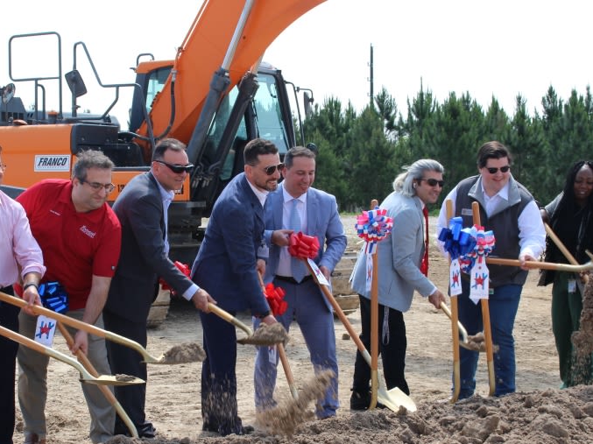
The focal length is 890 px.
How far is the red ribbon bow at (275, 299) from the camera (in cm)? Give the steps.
Endpoints: (270, 282), (281, 315)
Real span ≈ 21.1 cm
Span in pixels = √((281 - 270)² + (315 - 282)²) = 35 px
Depth = focal length × real span / span in pixels = 890 × 21.1 / 35 = 536.5 cm
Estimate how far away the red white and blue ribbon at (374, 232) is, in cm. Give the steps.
Endpoints: (372, 208), (372, 251)
Real span ≈ 26.0 cm
Span in pixels = 251 - 208 = 43 px
Depth = focal length × real span / span in pixels = 890 × 26.0 / 43 = 538.1 cm
